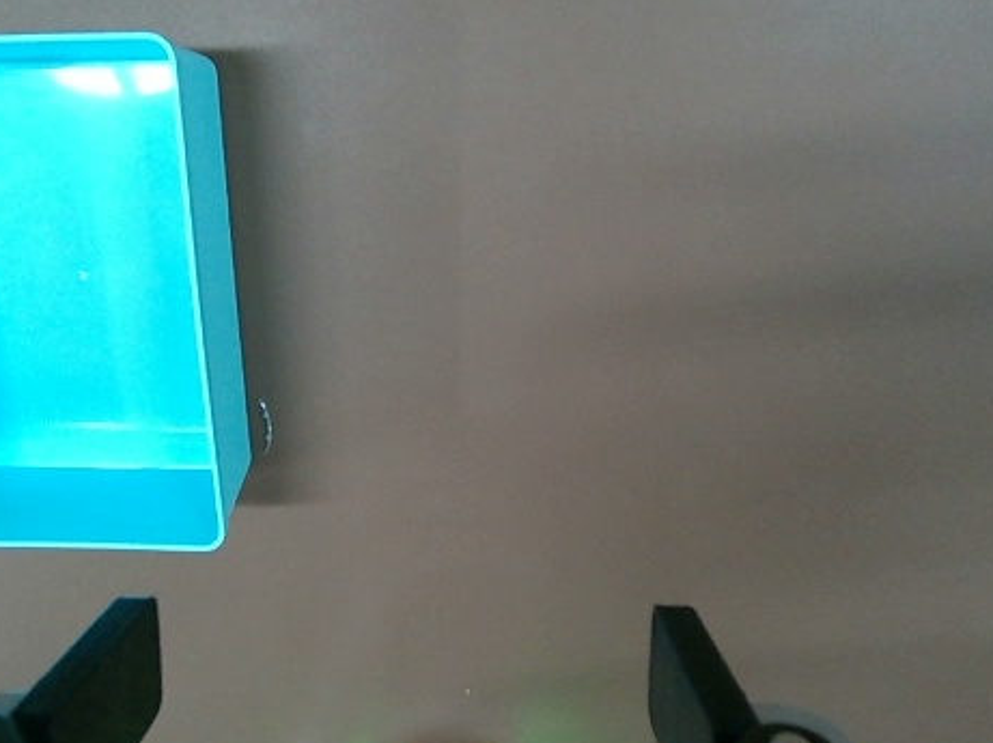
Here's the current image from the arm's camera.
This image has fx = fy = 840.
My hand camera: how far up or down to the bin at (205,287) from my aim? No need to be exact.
Looks like 6 cm up.
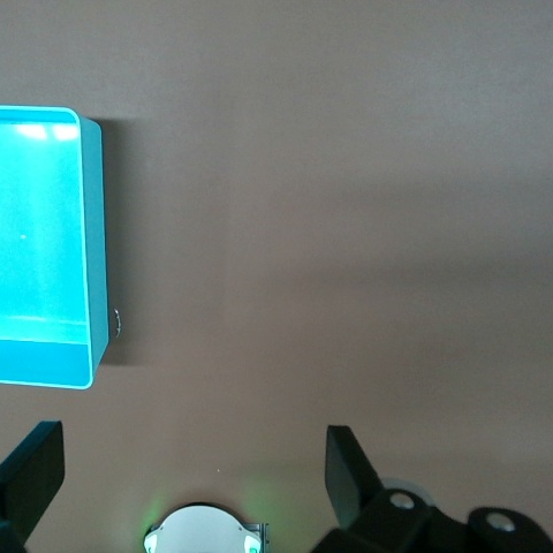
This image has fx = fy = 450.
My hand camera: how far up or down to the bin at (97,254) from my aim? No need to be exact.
Looks like 6 cm up.
